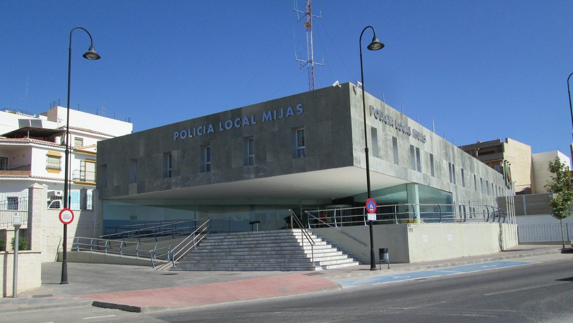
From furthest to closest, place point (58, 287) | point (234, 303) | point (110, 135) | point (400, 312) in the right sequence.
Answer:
point (110, 135) → point (58, 287) → point (234, 303) → point (400, 312)

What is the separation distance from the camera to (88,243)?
32062 millimetres

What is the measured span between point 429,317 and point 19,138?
52050mm

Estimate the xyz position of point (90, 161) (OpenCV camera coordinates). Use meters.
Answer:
(-21.38, 0.00, 51.28)

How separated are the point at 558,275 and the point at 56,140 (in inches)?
2019

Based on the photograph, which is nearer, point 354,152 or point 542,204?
point 354,152

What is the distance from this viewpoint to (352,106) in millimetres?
23797

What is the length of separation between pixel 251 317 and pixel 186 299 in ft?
13.7

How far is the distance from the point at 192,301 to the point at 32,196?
17569 millimetres

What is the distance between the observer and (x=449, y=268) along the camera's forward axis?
820 inches

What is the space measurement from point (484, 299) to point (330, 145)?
44.0 feet

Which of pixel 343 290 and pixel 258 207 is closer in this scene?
pixel 343 290

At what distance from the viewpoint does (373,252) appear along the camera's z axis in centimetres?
1983

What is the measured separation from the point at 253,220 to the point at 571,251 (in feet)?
67.5

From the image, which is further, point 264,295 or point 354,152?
point 354,152

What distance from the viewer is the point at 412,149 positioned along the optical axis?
30.9m

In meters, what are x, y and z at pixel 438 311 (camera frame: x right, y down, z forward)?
(3.28, 3.24, 10.16)

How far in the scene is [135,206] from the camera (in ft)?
111

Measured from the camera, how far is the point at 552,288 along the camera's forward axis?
1308cm

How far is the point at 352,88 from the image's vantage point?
2400 centimetres

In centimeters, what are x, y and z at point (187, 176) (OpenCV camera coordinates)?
(-614, 91, 2920)

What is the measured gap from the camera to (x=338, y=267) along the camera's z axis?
70.8ft

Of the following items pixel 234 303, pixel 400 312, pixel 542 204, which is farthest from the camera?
pixel 542 204
